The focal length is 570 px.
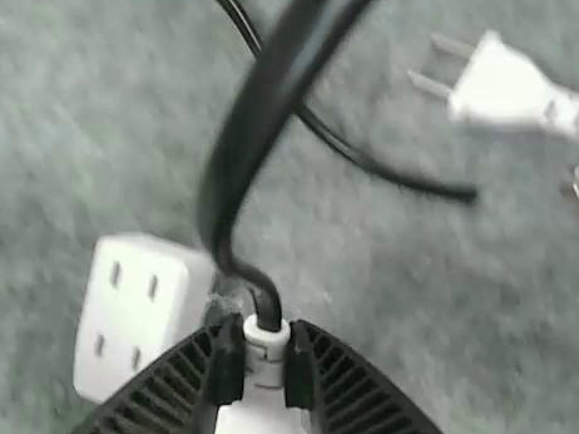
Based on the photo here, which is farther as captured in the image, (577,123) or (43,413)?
(43,413)

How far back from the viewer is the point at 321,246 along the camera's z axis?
189 mm

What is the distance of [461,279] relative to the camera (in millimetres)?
173

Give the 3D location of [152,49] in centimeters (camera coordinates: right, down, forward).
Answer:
(-5.0, -6.1, 20.9)

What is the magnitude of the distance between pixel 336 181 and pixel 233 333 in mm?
83

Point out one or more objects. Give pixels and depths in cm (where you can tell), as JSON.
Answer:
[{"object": "black cable", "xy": [263, 108]}, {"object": "white plastic socket block", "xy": [135, 312], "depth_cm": 16.5}]

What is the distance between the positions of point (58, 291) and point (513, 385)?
159 millimetres

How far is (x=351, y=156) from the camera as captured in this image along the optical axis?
0.185 meters

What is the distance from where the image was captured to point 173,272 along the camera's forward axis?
0.540 ft

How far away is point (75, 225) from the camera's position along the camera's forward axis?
21.3 cm

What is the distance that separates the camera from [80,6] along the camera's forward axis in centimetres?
21.8

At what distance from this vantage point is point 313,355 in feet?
0.382

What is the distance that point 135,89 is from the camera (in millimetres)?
210

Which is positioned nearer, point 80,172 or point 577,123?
point 577,123

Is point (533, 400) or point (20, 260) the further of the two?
point (20, 260)

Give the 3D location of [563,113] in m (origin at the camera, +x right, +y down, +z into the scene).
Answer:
(0.077, -0.029, 0.163)

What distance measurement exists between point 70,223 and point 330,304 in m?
0.103

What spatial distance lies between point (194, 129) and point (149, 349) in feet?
0.260
